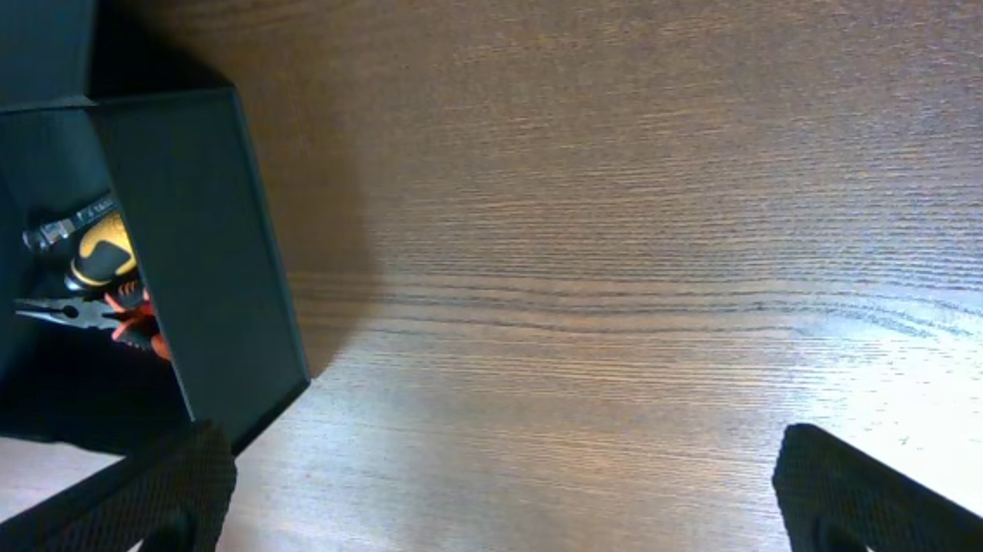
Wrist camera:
the screwdriver seen at (105, 261) lateral position vs fingertips = Left: 23.2 centimetres
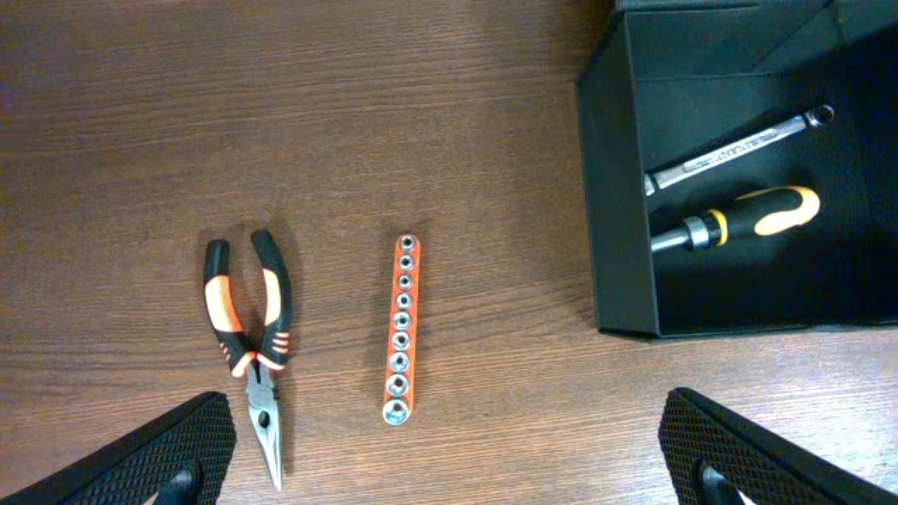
the pliers seen at (263, 359) lateral position vs fingertips = Left: 11.8 centimetres
